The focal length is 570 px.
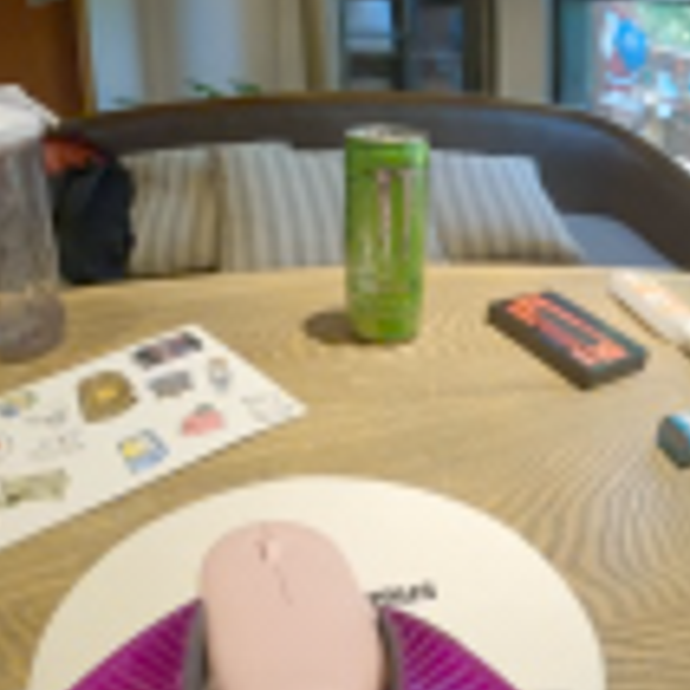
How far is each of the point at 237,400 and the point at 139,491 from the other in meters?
0.096

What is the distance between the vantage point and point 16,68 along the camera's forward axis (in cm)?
228.1

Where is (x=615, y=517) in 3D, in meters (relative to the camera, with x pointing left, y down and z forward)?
(-0.145, 0.087, 0.267)

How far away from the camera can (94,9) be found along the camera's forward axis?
7.214 ft

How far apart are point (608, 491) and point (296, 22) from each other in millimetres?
2767

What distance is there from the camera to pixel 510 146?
1402 millimetres

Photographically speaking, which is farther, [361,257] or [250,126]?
[250,126]

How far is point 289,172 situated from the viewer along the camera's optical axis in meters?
1.197

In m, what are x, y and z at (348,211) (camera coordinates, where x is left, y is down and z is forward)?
(-0.004, -0.093, 0.389)

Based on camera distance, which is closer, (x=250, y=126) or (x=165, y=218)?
(x=165, y=218)

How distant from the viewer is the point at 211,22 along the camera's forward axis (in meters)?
2.354

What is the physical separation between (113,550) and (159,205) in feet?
3.680

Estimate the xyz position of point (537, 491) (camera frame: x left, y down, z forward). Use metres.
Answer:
(-0.105, 0.076, 0.287)

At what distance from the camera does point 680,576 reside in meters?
0.229

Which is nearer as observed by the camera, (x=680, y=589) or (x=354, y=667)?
(x=354, y=667)

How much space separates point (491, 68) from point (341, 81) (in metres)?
0.735

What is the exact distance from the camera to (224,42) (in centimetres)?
241.6

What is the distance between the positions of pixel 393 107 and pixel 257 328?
1130 mm

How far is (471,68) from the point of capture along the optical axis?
2.496 metres

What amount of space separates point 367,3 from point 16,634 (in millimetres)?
2562

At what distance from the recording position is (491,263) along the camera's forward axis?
1.151 metres

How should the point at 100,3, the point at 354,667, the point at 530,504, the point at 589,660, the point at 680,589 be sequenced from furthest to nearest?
the point at 100,3, the point at 530,504, the point at 680,589, the point at 589,660, the point at 354,667

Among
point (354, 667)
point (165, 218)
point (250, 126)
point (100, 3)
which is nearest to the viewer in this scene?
point (354, 667)
